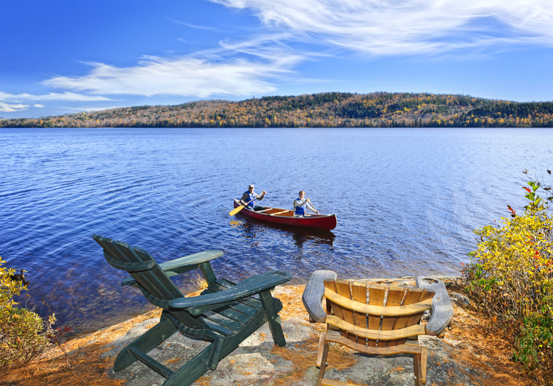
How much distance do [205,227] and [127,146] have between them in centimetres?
5882

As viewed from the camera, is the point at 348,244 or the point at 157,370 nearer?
the point at 157,370

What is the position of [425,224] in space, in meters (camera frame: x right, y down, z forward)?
(7.87, 1.65, 17.53)

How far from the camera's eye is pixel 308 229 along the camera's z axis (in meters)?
16.1

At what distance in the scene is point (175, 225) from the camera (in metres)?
16.9

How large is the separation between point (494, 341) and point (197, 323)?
3991 millimetres

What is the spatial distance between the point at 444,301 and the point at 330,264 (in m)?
9.07

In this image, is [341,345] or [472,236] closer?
[341,345]

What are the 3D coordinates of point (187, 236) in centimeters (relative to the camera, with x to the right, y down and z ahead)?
(-412, 200, 1541)

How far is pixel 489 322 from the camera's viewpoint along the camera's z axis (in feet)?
16.3

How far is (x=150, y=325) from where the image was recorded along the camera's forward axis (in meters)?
5.24

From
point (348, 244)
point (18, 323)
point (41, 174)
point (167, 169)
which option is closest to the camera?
point (18, 323)

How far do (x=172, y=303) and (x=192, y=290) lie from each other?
23.8ft

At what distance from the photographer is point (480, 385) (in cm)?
354

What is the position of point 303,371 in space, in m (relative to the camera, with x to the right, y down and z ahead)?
(0.30, 2.02, 3.75)

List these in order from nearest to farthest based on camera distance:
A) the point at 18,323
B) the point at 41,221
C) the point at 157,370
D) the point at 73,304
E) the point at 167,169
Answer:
the point at 157,370 → the point at 18,323 → the point at 73,304 → the point at 41,221 → the point at 167,169

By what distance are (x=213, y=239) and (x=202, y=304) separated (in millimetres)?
12234

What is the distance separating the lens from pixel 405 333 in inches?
124

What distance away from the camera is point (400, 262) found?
41.0 ft

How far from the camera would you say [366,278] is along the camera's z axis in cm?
1104

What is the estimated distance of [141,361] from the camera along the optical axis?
143 inches

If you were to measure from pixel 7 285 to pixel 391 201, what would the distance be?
862 inches

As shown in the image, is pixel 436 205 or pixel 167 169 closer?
pixel 436 205
